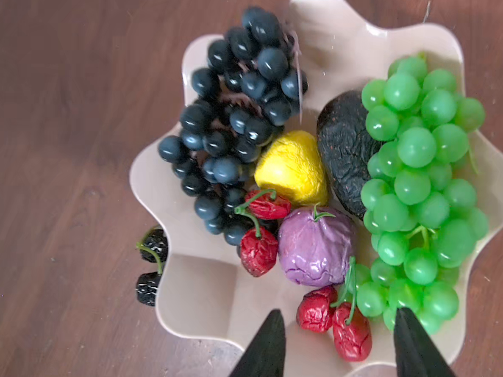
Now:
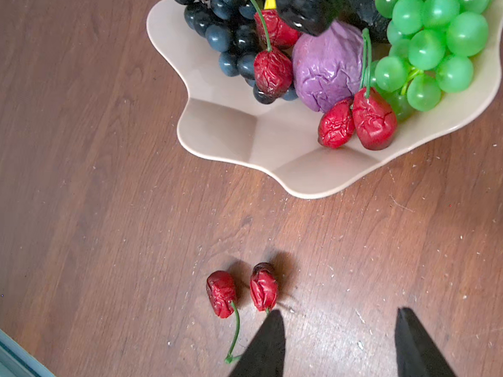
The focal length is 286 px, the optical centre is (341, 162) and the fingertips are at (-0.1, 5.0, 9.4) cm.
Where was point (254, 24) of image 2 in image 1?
[245, 206]
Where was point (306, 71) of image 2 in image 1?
[291, 263]
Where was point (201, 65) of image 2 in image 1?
[184, 213]
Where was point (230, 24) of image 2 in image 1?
[220, 194]
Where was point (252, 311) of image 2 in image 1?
out of view
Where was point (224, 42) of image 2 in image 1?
[212, 213]
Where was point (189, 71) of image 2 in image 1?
[170, 220]
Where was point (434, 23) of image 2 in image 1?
[414, 280]
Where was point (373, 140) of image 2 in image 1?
[349, 358]
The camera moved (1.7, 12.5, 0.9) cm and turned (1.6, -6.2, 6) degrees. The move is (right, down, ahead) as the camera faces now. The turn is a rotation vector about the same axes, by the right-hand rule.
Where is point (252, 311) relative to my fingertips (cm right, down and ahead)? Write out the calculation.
In image 1: out of view, so can't triangulate
Depth ≈ 23.3 cm
Right of the camera ≈ -7.3 cm
Down from the camera ≈ 11.4 cm
Offset = (right, down, depth) − fingertips = (-7.3, 11.4, 23.3) − (-0.1, 5.0, 9.4) = (-7.2, 6.4, 13.9) cm
Is that point where the fingertips would close? no
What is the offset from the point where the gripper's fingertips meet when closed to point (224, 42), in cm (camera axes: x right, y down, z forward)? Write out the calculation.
In image 1: (212, 213)
Lens distortion: small
Corrected for the turn = (212, 213) rotated by (-1.6, 6.2, -6) degrees = (253, 230)
Shift in y = 230 − 42 = 188 px
Pixels from centre = 230 − 162 = 68 px
Depth = (focal length × move down − pixels from centre × move ahead) ÷ shift = (286 × 12.5 − 68 × 0.9) ÷ 188 = (3575 − 61.2) ÷ 188 = 3513.8 ÷ 188 = 18.7 cm
Right of the camera ≈ -7.6 cm
Down from the camera ≈ -7.4 cm
Offset = (right, down, depth) − fingertips = (-7.6, -7.4, 18.7) − (-0.1, 5.0, 9.4) = (-7.5, -12.4, 9.3) cm
Is that point where the fingertips would close? no
